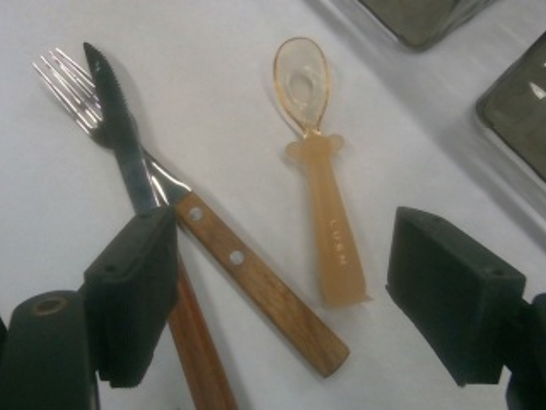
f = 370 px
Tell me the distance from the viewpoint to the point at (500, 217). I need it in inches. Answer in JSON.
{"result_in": 7.0}
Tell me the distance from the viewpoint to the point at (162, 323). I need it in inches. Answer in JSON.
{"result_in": 3.3}
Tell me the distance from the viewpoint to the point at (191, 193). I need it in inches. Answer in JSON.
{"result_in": 6.6}
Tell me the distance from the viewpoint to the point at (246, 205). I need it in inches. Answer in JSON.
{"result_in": 7.0}
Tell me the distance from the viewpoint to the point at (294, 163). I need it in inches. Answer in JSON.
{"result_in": 7.3}
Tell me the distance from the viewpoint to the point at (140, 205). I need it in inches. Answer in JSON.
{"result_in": 6.6}
